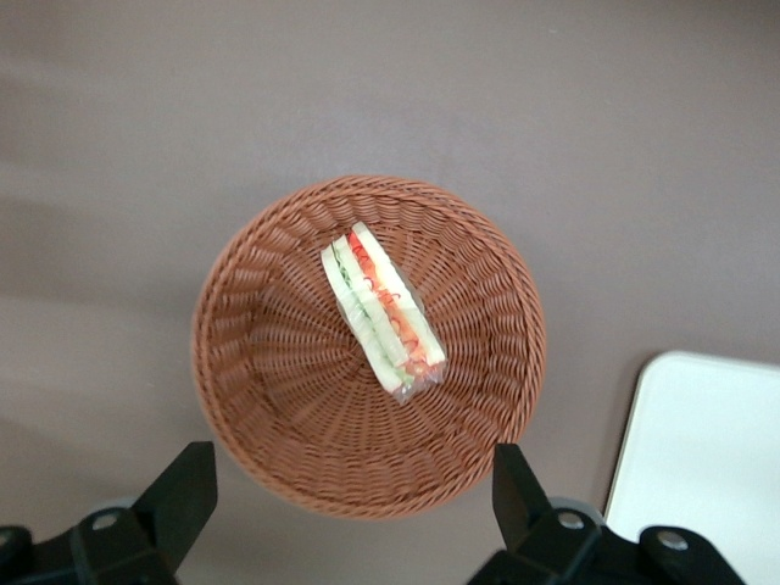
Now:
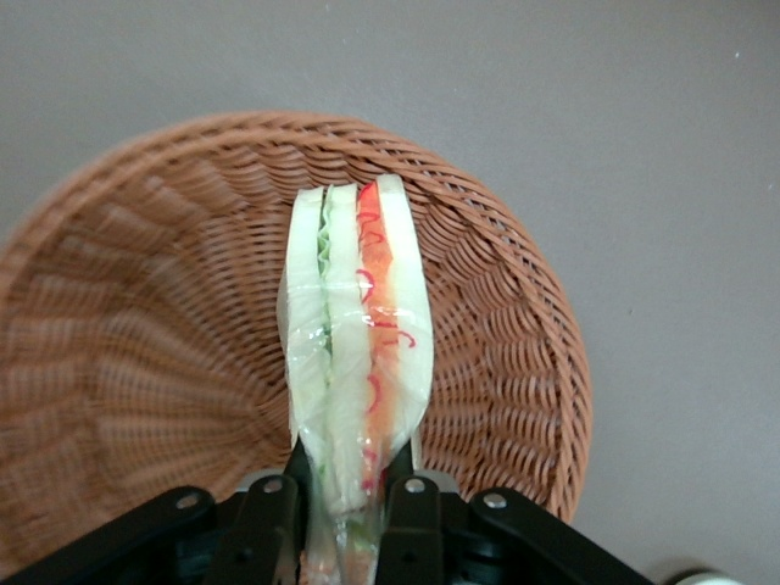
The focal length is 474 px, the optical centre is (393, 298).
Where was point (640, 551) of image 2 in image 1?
[613, 356]
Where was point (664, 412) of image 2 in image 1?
[595, 266]
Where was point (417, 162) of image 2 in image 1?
[385, 184]
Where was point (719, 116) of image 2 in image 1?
[557, 73]
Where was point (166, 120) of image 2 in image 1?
[236, 212]
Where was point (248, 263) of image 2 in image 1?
[314, 273]
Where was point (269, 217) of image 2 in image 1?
[315, 243]
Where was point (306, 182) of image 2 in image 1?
[329, 217]
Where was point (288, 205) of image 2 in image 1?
[322, 232]
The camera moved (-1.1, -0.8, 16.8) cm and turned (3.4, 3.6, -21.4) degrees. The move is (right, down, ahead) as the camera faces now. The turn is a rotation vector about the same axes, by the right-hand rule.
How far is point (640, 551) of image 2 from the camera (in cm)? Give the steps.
Same point in image 1: (613, 356)
Lens distortion: small
Without the rotation = (613, 356) rotated by (-3.4, -3.6, 21.4) degrees = (540, 453)
Parallax in x = 540 - 640 = -100 px
Pixels from centre = 540 - 393 = 147 px
Depth = (focal length * move right - pixels from centre * move ahead) / parallax = (474 * (-1.1) - 147 * 16.8) / (-100) = (-521.4 - 2469.6) / (-100) = -2991 / (-100) = 29.9 cm
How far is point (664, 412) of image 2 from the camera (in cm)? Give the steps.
Same point in image 1: (595, 266)
Lens distortion: small
Without the rotation = (595, 266) rotated by (-3.4, -3.6, 21.4) degrees = (554, 363)
Parallax in x = 554 - 664 = -110 px
Pixels from centre = 554 - 393 = 161 px
Depth = (focal length * move right - pixels from centre * move ahead) / parallax = (474 * (-1.1) - 161 * 16.8) / (-110) = (-521.4 - 2704.8) / (-110) = -3226.2 / (-110) = 29.3 cm
